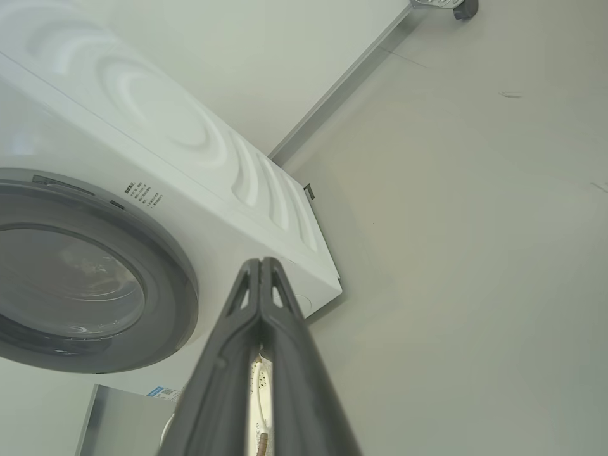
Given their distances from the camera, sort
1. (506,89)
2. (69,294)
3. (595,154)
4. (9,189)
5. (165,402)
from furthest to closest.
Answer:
(165,402)
(506,89)
(69,294)
(595,154)
(9,189)

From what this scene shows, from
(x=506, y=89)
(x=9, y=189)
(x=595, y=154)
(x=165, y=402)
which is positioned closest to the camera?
(x=9, y=189)

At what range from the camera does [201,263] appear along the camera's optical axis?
1.681ft

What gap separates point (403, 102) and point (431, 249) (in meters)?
0.459

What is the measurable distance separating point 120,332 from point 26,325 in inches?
6.93

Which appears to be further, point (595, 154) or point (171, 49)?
point (171, 49)

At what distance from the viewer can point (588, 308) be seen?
41.0cm

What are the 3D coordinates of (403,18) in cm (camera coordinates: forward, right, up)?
(97.9, 30.2, 63.4)

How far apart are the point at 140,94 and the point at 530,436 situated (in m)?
0.727

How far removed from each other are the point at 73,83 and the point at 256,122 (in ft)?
2.201

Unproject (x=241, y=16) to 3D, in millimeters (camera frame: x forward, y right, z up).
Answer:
(839, -169, 581)

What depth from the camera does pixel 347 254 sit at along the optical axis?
2.385 feet

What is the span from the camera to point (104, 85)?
17.00 inches

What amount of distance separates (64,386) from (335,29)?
1678 millimetres

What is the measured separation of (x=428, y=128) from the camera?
0.750 metres

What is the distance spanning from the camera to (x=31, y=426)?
1.031 m

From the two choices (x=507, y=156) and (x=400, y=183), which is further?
(x=400, y=183)

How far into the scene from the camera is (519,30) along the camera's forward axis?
2.326 feet

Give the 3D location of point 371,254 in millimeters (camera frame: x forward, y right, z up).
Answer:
(682, 140, -57)

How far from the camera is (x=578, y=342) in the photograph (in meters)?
0.400

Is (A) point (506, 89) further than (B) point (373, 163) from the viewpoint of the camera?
No

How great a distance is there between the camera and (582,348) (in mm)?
395

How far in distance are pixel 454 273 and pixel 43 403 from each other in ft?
4.982
